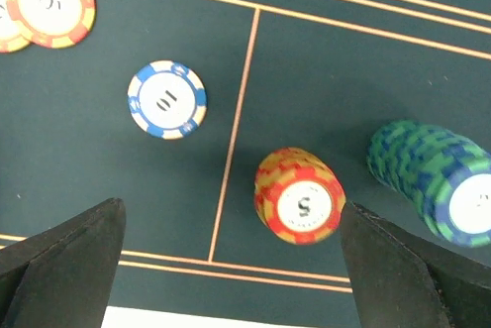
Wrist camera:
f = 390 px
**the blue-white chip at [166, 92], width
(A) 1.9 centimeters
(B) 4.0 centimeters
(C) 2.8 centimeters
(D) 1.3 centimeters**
B

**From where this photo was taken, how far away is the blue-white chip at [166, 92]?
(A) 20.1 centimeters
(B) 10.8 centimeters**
A

